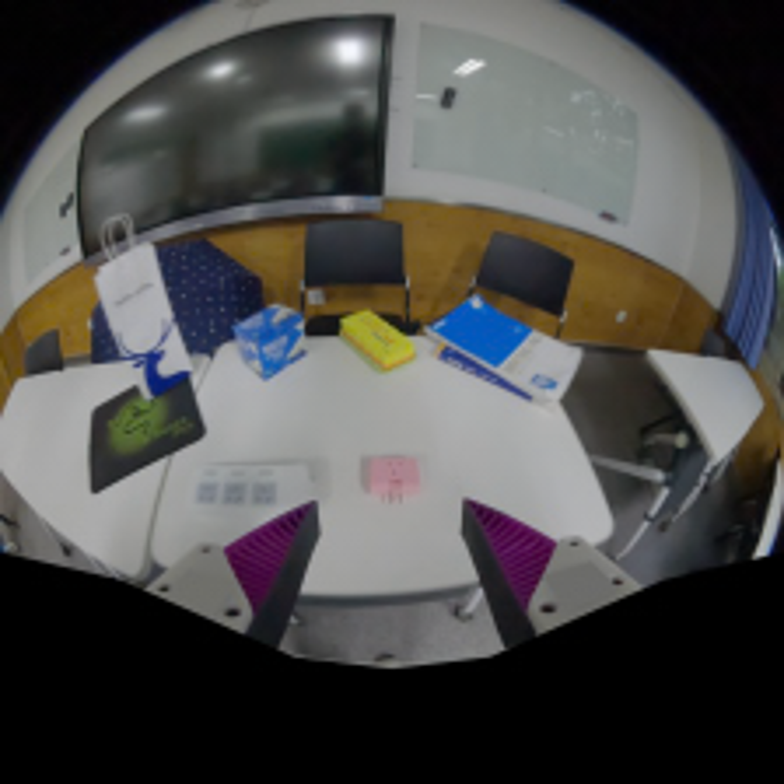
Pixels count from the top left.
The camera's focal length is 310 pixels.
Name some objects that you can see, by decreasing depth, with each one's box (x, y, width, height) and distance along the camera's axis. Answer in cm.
- black chair: [469, 231, 105, 101]; 123.5 cm
- black chair: [301, 220, 115, 116]; 118.6 cm
- blue book: [427, 294, 105, 74]; 66.0 cm
- blue book: [438, 346, 94, 53]; 60.0 cm
- yellow box: [340, 312, 76, 59]; 57.9 cm
- blue tissue box: [234, 304, 70, 74]; 50.2 cm
- pink power adapter: [368, 458, 52, 46]; 38.9 cm
- white power strip: [189, 462, 126, 56]; 35.3 cm

